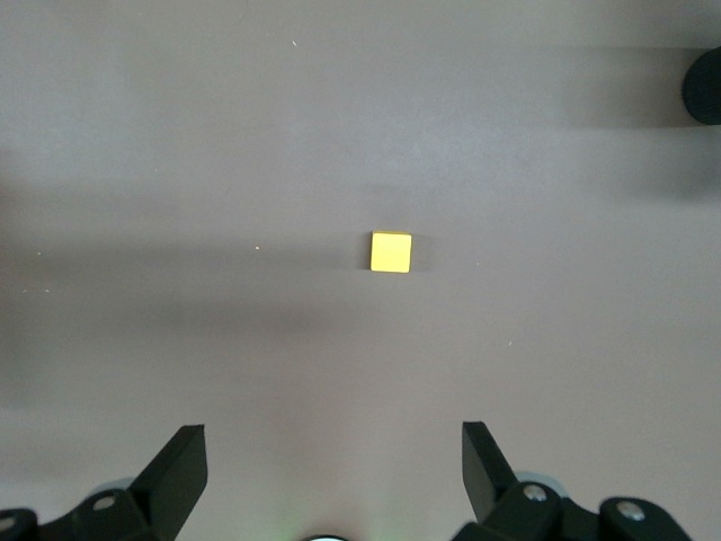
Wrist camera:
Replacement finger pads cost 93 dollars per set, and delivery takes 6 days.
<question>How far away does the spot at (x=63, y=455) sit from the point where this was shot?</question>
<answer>It's 0.680 m away.</answer>
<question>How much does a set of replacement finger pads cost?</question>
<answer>A set of replacement finger pads costs 93 dollars.</answer>
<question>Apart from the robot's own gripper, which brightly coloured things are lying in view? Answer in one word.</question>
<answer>Block</answer>
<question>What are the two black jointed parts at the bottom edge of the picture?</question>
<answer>The gripper's fingers</answer>
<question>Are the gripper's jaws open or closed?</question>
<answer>The gripper's jaws are open.</answer>
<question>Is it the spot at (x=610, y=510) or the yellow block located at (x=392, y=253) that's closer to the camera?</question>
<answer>Should be the spot at (x=610, y=510).</answer>
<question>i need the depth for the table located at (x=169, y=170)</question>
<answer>0.592 m.</answer>
